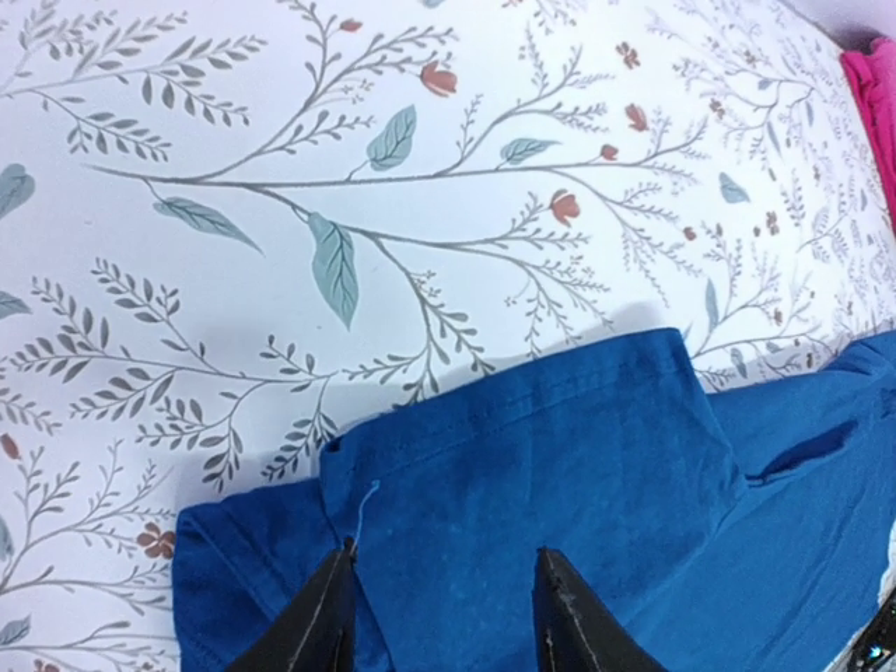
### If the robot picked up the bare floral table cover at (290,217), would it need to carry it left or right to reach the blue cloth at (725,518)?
Right

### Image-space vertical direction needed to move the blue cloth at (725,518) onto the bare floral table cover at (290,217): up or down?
Up

